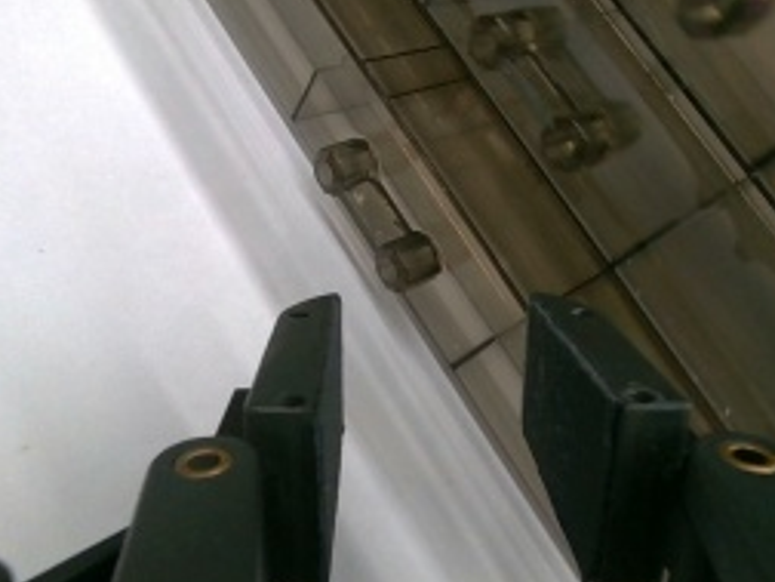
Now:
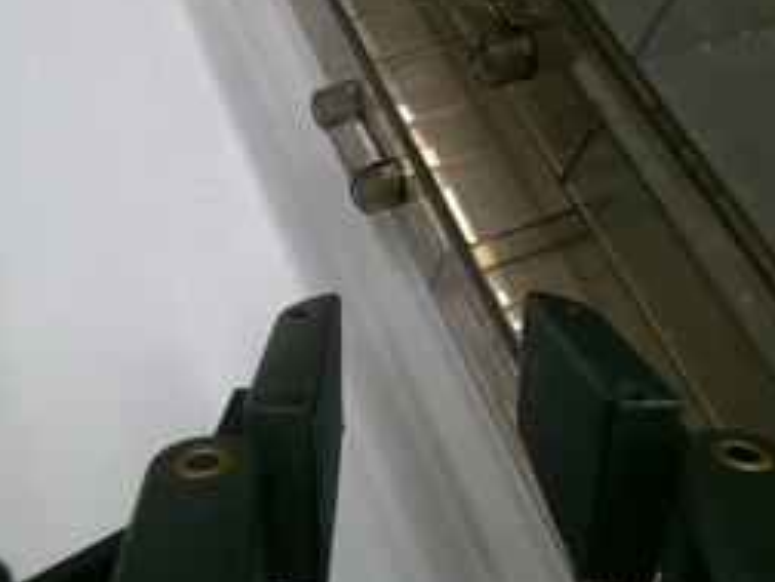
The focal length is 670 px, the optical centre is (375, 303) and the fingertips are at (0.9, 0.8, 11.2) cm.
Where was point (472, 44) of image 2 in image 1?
[544, 128]
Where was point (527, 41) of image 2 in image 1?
[599, 128]
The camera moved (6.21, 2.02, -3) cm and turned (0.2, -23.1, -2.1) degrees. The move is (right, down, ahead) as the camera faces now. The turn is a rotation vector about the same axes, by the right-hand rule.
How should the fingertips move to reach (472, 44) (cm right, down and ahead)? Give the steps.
In image 1: (544, 128)
Lens distortion: small
Without the rotation = (544, 128) rotated by (-0.2, 23.1, 2.1) degrees = (893, 106)
Disparity in x = 893 - 472 = 421 px
Pixels from centre = 893 - 375 = 518 px
Depth = (focal length * move right - pixels from centre * move ahead) / disparity = (670 * 6.21 - 518 * (-3)) / 421 = (4160.7 - (-1554)) / 421 = 5714.7 / 421 = 13.6 cm
Right of the camera = (x - centre x) * depth / focal length = (472 - 375) * 13.6 / 670 = 2.0 cm
Down from the camera = (y - centre y) * depth / focal length = (44 - 303) * 13.6 / 670 = -5.3 cm
Offset = (right, down, depth) - fingertips = (2.0, -5.3, 13.6) - (0.9, 0.8, 11.2) = (1.1, -6.1, 2.4) cm
Between the fingers? no
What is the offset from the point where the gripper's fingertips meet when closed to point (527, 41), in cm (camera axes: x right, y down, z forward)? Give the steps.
In image 1: (599, 128)
Lens distortion: small
Without the rotation = (599, 128) rotated by (-0.2, 23.1, 2.1) degrees = (978, 100)
Disparity in x = 978 - 527 = 451 px
Pixels from centre = 978 - 375 = 603 px
Depth = (focal length * move right - pixels from centre * move ahead) / disparity = (670 * 6.21 - 603 * (-3)) / 451 = (4160.7 - (-1809)) / 451 = 5969.7 / 451 = 13.2 cm
Right of the camera = (x - centre x) * depth / focal length = (527 - 375) * 13.2 / 670 = 3.0 cm
Down from the camera = (y - centre y) * depth / focal length = (41 - 303) * 13.2 / 670 = -5.2 cm
Offset = (right, down, depth) - fingertips = (3.0, -5.2, 13.2) - (0.9, 0.8, 11.2) = (2.1, -6.0, 2.0) cm
Between the fingers? no
